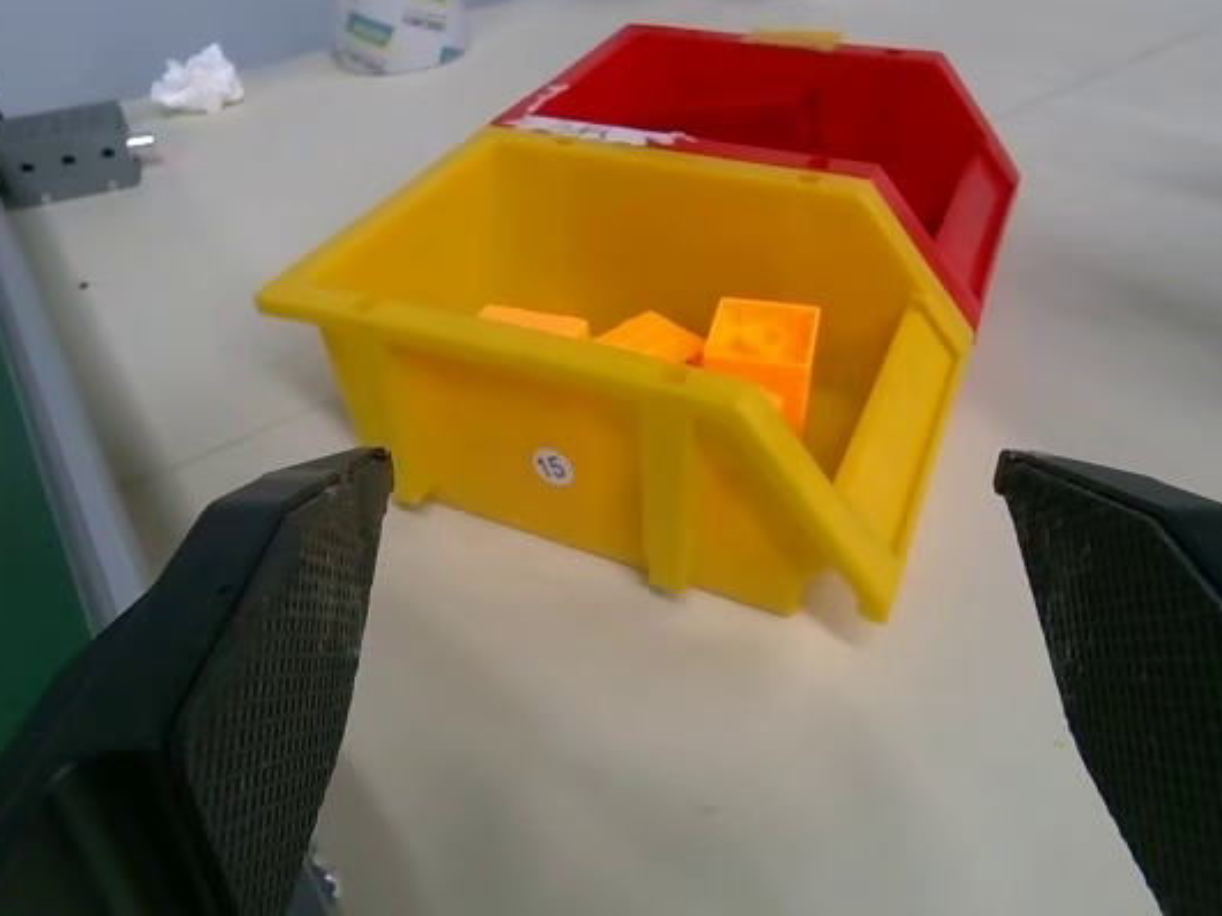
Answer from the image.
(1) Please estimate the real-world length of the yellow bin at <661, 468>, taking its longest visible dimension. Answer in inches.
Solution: Roughly 7.5 in.
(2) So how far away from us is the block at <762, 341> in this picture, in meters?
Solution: That's 0.273 m.
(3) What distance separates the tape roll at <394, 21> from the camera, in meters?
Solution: Its depth is about 0.586 m.
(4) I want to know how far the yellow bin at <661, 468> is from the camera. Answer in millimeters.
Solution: Estimated at 218 mm.
